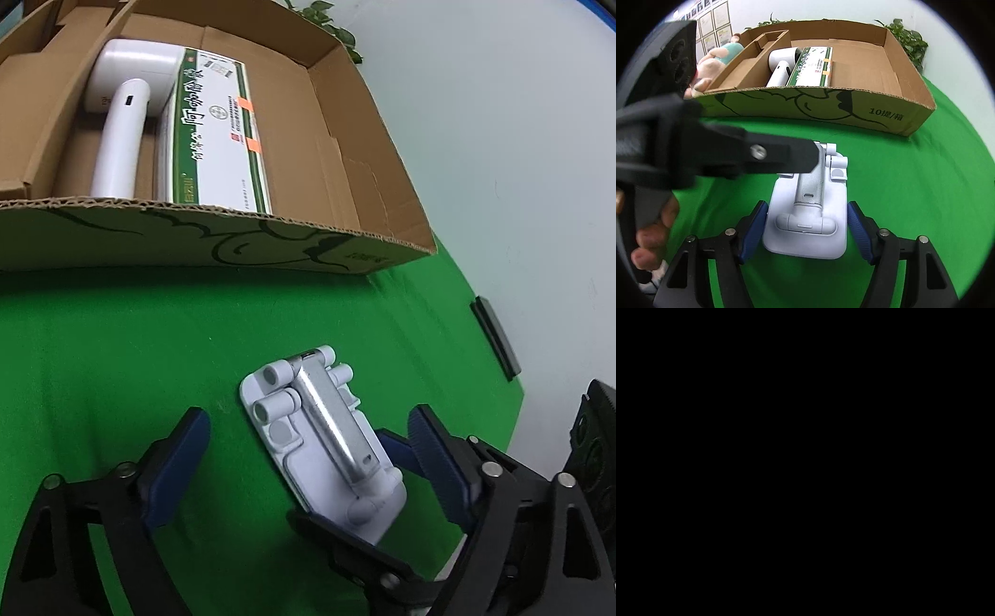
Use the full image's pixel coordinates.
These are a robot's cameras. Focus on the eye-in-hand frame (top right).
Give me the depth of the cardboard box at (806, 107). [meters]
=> ~0.156 meters
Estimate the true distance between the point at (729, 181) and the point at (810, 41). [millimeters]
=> ~422 millimeters
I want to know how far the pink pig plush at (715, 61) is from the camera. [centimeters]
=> ~18.1 centimeters
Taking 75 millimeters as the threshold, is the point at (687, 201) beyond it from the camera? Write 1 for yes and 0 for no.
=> 1
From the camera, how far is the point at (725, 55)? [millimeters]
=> ~194 millimeters
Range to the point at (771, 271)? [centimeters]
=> ~10.5 centimeters
